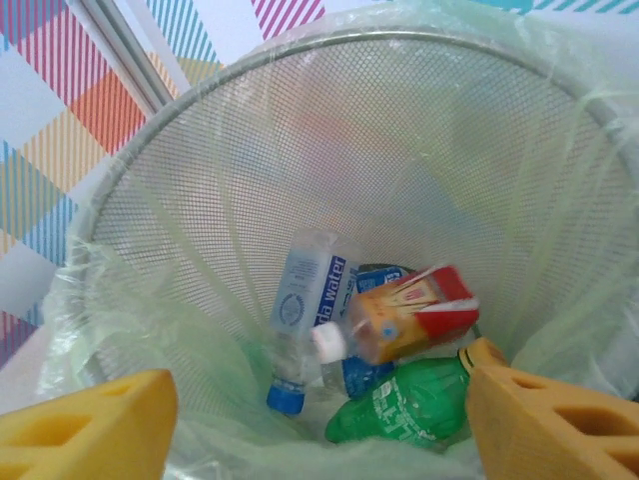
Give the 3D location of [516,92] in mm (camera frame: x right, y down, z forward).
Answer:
(112, -82, 215)

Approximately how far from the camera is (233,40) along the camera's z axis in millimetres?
455

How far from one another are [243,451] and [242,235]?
0.690 feet

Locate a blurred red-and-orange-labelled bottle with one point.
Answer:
(409,316)

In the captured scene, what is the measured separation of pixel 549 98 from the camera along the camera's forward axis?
197 millimetres

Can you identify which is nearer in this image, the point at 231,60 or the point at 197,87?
the point at 197,87

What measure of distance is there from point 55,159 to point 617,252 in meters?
0.632

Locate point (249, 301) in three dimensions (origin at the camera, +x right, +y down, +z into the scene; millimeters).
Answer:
(-60, 54, 356)

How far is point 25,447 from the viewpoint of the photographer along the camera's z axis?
60 millimetres

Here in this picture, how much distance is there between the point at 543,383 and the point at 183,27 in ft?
1.771

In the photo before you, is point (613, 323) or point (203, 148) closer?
point (613, 323)

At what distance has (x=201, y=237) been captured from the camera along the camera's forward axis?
0.291m

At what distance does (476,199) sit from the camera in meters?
0.295

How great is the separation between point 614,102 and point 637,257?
0.076m

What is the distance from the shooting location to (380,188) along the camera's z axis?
340mm

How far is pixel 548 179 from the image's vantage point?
0.211 meters

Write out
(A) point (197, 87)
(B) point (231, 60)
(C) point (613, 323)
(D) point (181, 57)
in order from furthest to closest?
(D) point (181, 57), (B) point (231, 60), (A) point (197, 87), (C) point (613, 323)

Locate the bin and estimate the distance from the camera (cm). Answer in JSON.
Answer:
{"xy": [350, 150], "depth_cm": 31.7}

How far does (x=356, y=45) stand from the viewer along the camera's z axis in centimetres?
25.4
